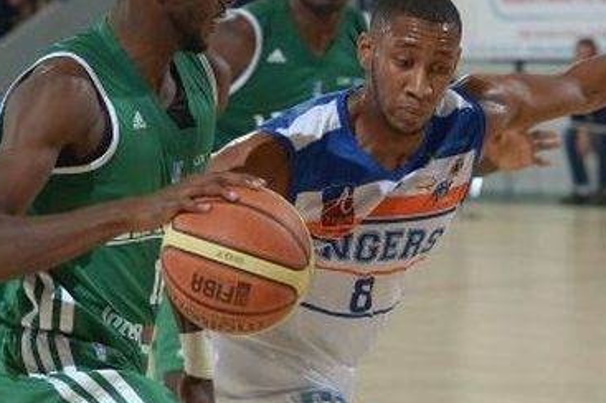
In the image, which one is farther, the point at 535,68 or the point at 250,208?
the point at 535,68

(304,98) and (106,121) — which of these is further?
(304,98)

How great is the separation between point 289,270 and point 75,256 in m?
0.48

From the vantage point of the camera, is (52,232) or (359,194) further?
(359,194)

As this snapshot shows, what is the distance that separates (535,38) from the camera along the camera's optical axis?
18.7 metres

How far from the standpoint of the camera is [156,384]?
4.45 meters

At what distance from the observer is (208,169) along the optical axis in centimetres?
478

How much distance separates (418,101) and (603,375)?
219 inches

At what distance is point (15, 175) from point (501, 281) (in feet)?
32.7

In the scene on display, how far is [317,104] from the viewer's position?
5186 mm

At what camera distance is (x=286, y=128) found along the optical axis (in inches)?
200

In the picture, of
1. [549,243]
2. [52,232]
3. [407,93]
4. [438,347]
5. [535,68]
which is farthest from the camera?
[535,68]

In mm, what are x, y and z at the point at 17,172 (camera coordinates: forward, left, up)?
(4119, 577, 58)

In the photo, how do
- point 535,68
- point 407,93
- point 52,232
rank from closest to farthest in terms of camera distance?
point 52,232, point 407,93, point 535,68

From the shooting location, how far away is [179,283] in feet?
14.0

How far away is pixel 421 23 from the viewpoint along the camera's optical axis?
4.90m

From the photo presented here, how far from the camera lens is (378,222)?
5159 mm

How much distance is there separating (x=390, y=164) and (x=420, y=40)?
0.39 m

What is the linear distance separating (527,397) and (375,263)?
14.9ft

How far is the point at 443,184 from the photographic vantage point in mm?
5170

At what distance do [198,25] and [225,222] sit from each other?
0.51m

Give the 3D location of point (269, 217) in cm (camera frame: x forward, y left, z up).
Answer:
(426, 7, -3)

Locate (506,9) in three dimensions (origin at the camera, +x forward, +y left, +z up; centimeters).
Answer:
(1889, -188, 178)
